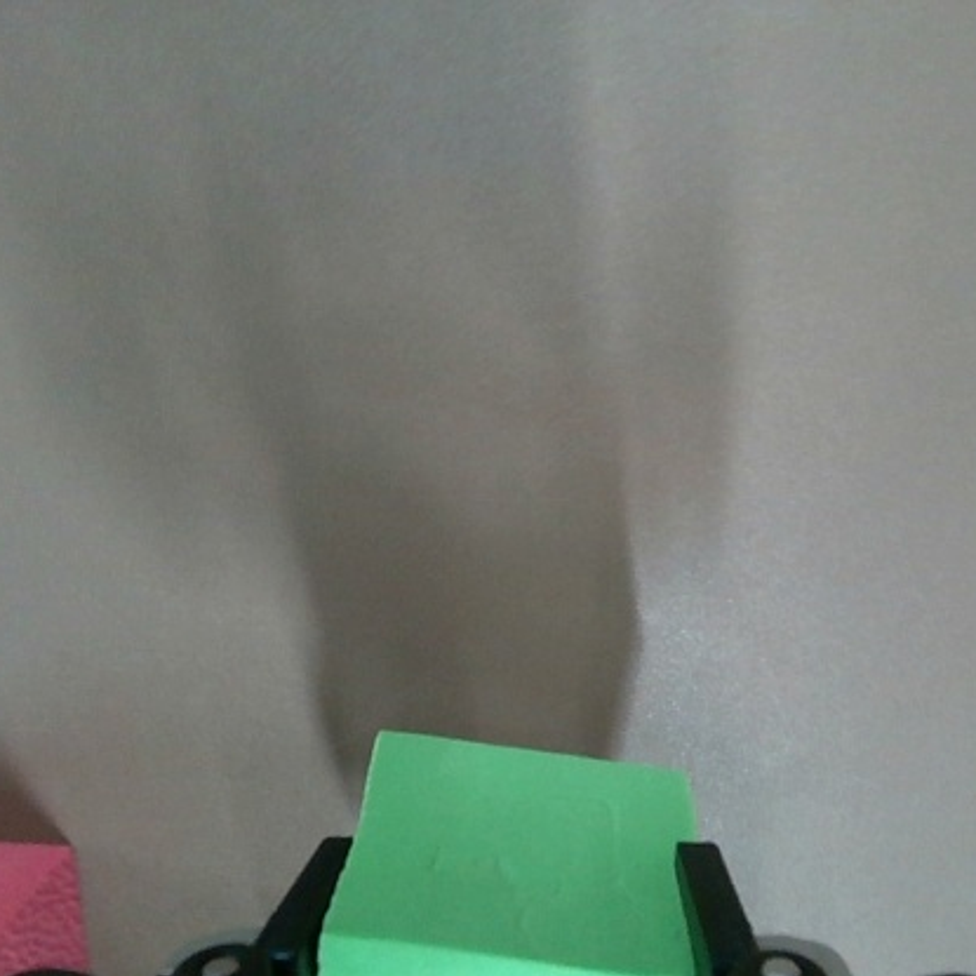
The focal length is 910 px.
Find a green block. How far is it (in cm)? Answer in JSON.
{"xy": [504, 946], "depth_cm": 13.0}
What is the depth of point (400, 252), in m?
0.182
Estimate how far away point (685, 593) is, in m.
0.207
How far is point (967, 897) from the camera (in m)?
0.237
